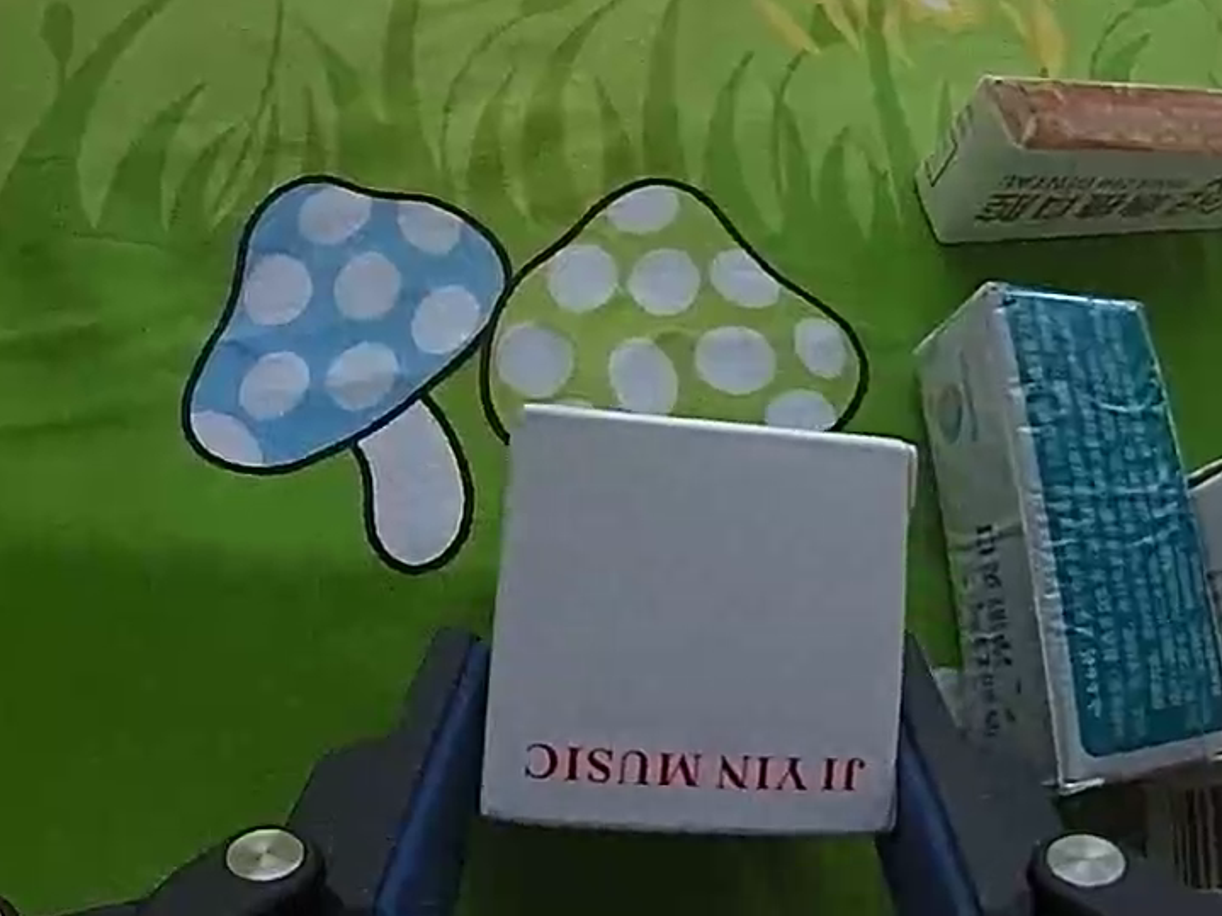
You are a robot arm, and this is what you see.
**Question:** Please work out how wide the white medicine box seen at (701, 585) is.
**Answer:** 0.039 meters.

**Question:** depth from camera for the white medicine box seen at (701, 585)
**Answer:** 0.098 meters.

